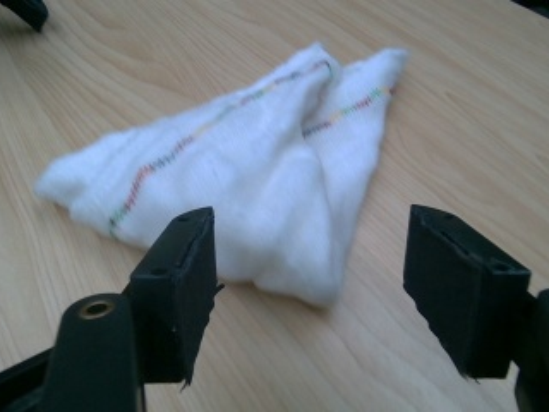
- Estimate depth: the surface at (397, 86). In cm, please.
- The camera is 27.5 cm from the surface at (397, 86).
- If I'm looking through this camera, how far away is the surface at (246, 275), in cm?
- Around 16.5 cm.
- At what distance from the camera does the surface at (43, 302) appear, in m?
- About 0.168 m from the camera.
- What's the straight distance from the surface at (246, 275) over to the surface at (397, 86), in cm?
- The distance is about 19.3 cm.
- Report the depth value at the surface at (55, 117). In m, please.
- Estimated at 0.237 m.
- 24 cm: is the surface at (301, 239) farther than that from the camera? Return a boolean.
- false
